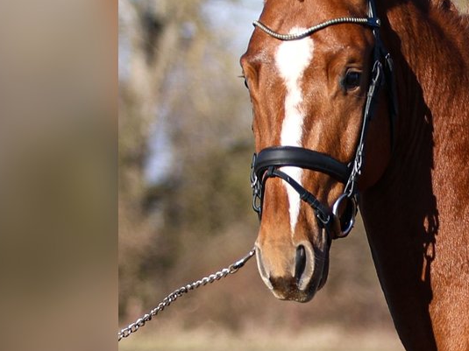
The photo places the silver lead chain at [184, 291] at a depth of 3.11 m.
